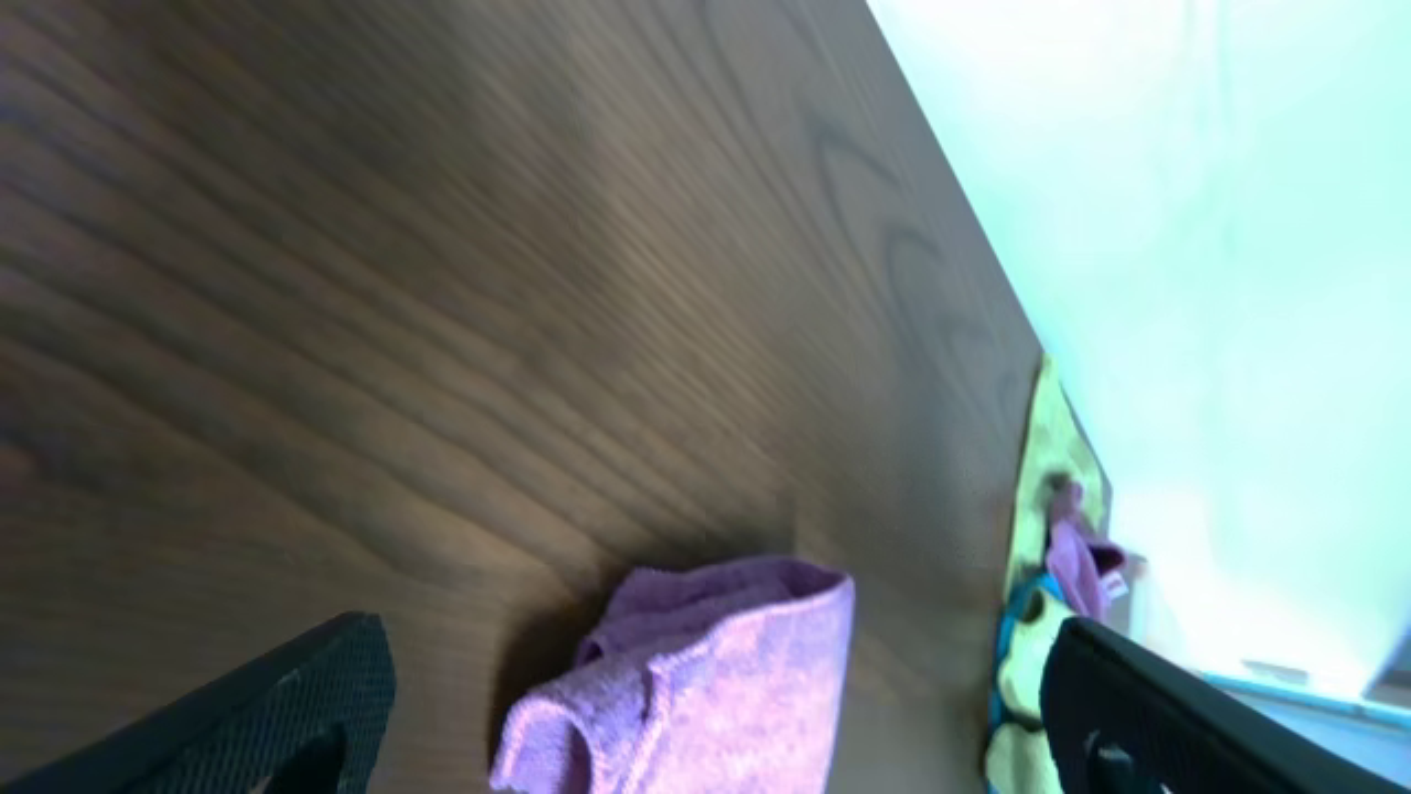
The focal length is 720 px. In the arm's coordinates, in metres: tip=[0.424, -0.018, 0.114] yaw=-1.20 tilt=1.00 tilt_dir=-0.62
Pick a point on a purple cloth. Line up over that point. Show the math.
Purple cloth: at (693, 704)
Spot straight below the gripper: (295, 542)
Gap right in the picture ≈ 0.100 m
Gap up in the picture ≈ -0.058 m
Picture right, in the arm's axes = (cos(yaw), sin(yaw)) = (cos(-1.20), sin(-1.20)) = (0.362, -0.932)
Picture up, in the arm's axes = (-sin(yaw), cos(yaw)) = (0.932, 0.362)
Move = gap right * picture right + gap up * picture up = 0.100 * (0.362, -0.932) + (-0.058) * (0.932, 0.362) = (-0.018, -0.114) m
New position = tip + move = (0.424, -0.018) + (-0.018, -0.114) = (0.406, -0.132) m
Length of the move = sqrt((-0.018)^2 + (-0.114)^2) = 0.115 m
Lined up to begin with (within 0.02 m)? 0.115 >= 0.02, so no
